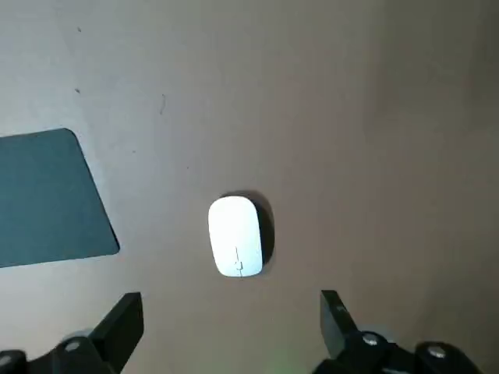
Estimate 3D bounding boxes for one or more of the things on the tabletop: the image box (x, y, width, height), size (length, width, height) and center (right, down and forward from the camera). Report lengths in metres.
white computer mouse: [208, 196, 55, 81], [0.104, 0.057, 0.016], [-0.016, 0.059, 0.360] m

